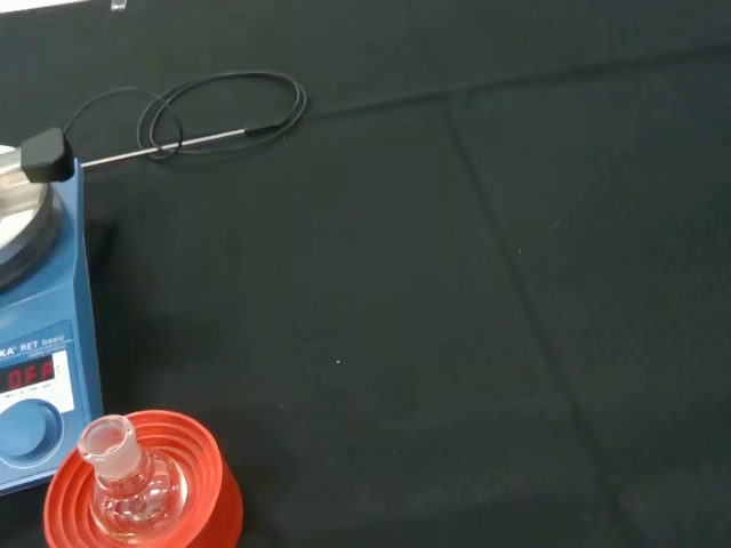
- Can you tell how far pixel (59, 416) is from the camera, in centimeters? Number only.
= 42.0
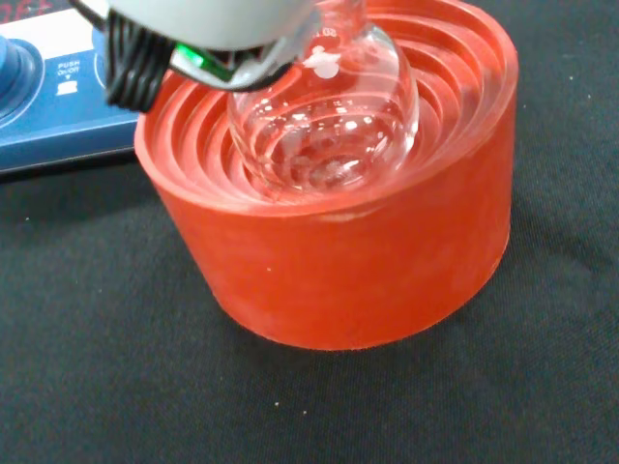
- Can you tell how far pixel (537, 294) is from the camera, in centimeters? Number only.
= 15.1
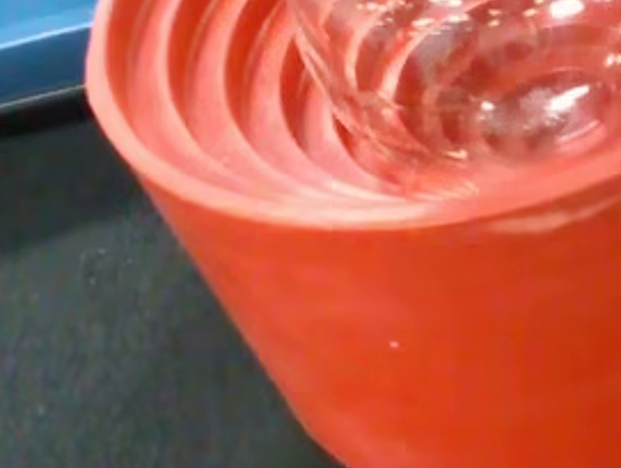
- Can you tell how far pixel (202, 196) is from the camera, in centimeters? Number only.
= 14.0
